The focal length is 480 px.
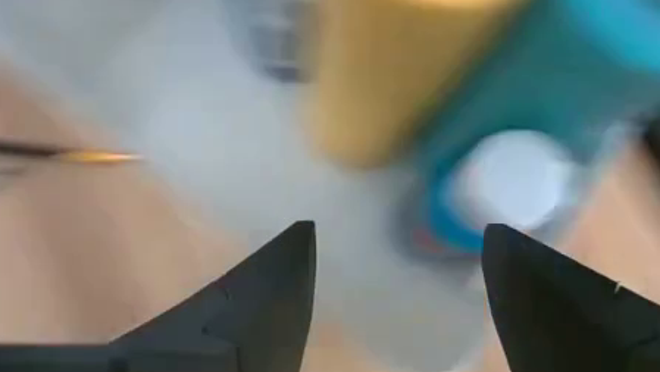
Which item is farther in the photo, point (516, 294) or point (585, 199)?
point (585, 199)

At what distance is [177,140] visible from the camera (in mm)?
224

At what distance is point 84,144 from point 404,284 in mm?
158

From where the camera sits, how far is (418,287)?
215 mm

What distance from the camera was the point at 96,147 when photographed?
22.2 centimetres

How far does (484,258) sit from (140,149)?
17.2 cm

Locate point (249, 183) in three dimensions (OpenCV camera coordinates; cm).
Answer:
(-3.6, -0.1, 22.0)

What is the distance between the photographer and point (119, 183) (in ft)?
0.72

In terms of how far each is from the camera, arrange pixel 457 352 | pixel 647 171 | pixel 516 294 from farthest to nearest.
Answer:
pixel 647 171 > pixel 457 352 > pixel 516 294

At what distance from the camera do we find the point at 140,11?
0.24m

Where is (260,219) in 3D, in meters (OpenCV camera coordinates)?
(-0.031, 0.015, 0.217)

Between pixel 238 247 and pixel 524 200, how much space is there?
130mm

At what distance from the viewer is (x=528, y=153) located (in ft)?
0.42

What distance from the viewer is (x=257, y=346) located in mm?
65

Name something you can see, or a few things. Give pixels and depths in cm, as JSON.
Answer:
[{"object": "white cap", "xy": [510, 181], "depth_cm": 12.8}]

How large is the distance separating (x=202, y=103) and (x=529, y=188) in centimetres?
15.6

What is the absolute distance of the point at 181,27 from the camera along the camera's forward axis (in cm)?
23.5
